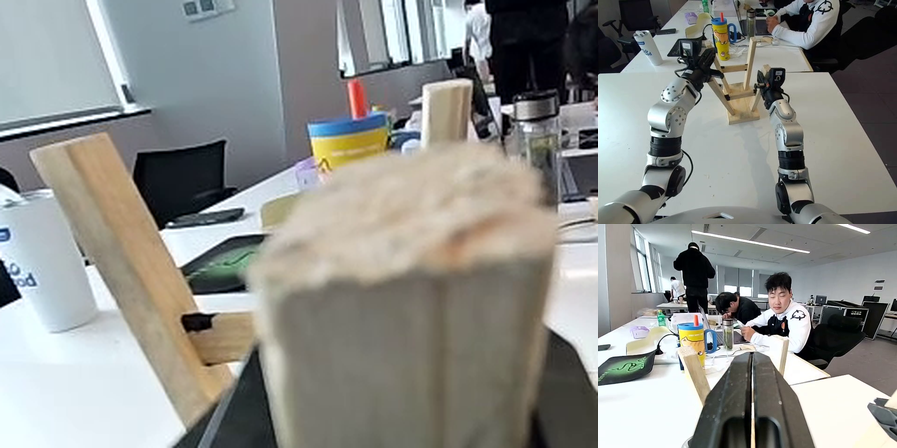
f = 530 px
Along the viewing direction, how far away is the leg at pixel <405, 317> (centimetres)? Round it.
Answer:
5 cm
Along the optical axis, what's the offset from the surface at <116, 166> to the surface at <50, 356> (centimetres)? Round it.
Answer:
51 cm
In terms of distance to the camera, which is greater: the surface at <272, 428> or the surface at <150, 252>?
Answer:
the surface at <150, 252>
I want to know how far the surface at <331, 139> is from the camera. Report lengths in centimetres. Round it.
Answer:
55 cm
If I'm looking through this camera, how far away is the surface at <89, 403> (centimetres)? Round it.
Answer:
52 cm
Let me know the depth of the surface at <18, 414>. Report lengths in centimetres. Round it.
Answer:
54 cm
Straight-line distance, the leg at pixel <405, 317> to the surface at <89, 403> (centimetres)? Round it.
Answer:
54 cm
